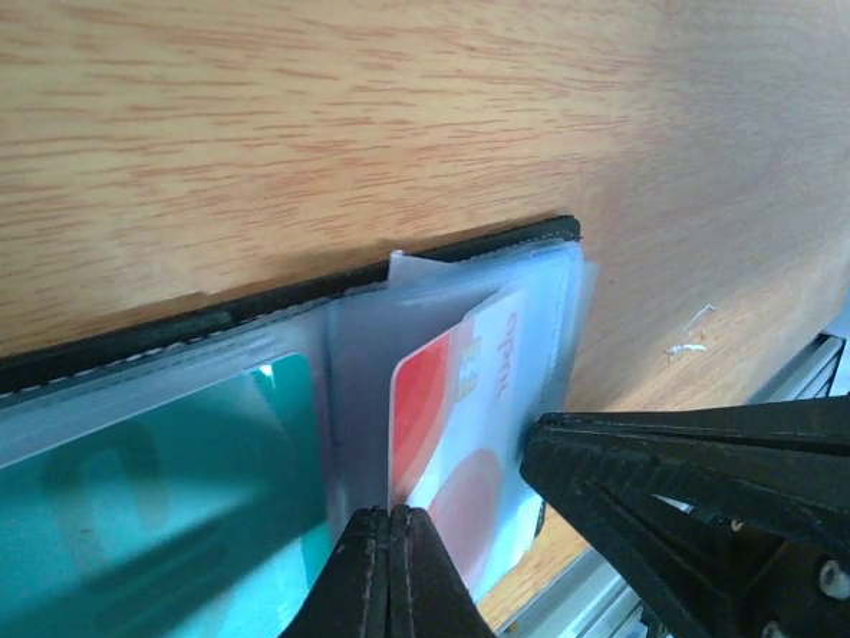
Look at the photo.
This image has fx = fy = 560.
The teal credit card is to the right of the end effector, true?
Answer: no
